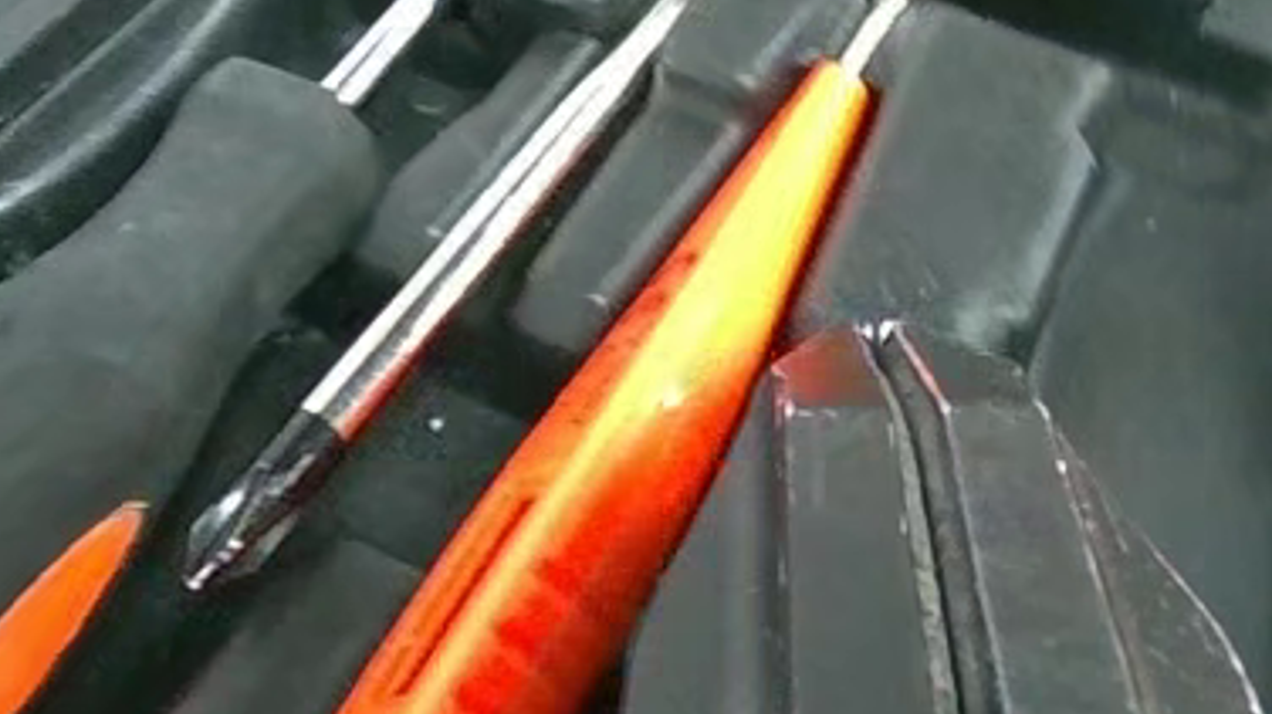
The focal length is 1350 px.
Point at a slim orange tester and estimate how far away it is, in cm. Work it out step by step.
Position in the image: (532, 637)
Edges: (440, 561), (604, 669)
Size in the image = sqrt((604 - 440)^2 + (669 - 561)^2) = 196 px
Real size ≈ 1.4 cm
Depth = focal length * real size / size in the image = 1350 * 1.4 / 196 = 9.6 cm
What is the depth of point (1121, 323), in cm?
13.3
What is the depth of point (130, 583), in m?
0.10
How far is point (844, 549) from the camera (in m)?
0.07
